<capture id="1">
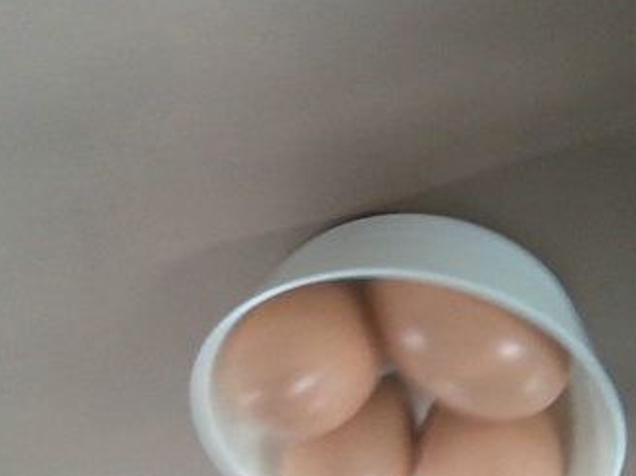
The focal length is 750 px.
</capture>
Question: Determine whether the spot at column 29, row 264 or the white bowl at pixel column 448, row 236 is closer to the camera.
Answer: Looks like the white bowl at pixel column 448, row 236.

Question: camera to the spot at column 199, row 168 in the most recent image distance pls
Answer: It's roughly 223 millimetres from the lens.

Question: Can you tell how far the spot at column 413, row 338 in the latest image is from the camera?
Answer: 185 millimetres from the camera.

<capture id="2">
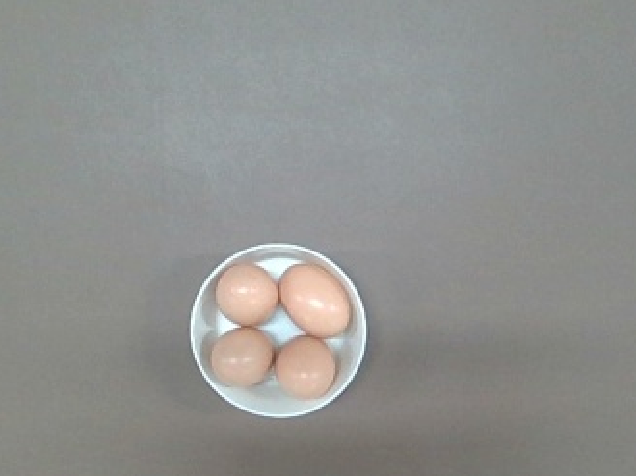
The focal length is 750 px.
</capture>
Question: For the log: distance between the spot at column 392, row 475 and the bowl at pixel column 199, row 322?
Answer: That's roughly 189 millimetres.

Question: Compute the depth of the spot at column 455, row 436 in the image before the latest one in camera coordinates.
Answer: It's roughly 209 millimetres from the lens.

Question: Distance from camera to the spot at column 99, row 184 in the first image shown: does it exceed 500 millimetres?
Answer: no

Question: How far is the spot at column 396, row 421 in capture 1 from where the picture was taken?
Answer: About 224 millimetres from the camera.

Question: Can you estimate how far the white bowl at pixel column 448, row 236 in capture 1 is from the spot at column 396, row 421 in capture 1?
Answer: 66 millimetres or so.

